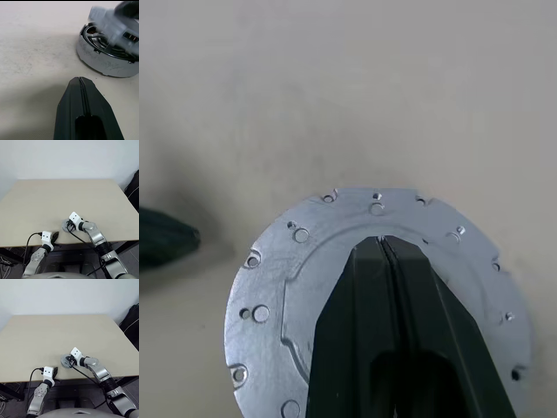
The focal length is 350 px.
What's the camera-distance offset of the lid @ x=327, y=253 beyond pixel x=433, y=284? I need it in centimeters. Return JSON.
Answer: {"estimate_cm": 3.8}
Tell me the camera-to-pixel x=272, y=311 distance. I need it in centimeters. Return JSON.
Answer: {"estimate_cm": 9.7}
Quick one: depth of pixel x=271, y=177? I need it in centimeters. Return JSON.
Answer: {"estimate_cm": 18.2}
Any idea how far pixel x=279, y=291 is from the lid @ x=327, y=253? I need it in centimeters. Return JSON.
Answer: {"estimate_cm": 1.8}
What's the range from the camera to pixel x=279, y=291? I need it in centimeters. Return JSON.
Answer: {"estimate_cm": 10.0}
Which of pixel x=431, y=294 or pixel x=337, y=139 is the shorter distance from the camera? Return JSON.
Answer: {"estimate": "pixel x=431, y=294"}
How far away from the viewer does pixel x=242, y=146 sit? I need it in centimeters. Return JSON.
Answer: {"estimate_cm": 19.3}
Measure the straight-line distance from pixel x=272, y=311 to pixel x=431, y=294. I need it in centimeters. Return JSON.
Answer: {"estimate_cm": 5.0}
